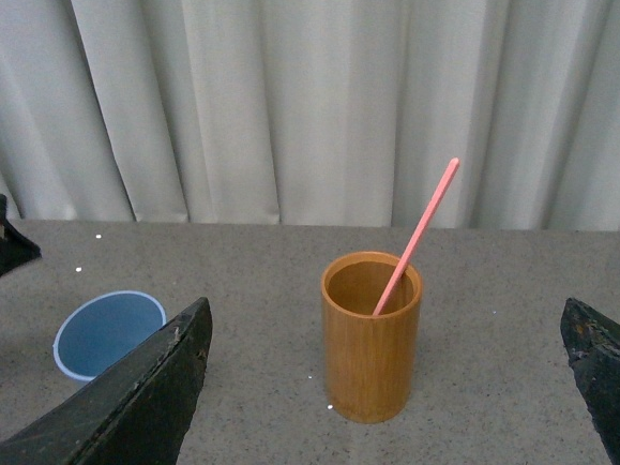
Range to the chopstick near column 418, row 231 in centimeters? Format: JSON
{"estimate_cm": 34.9}
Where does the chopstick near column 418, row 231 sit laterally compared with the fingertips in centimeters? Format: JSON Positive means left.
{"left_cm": -5.2}
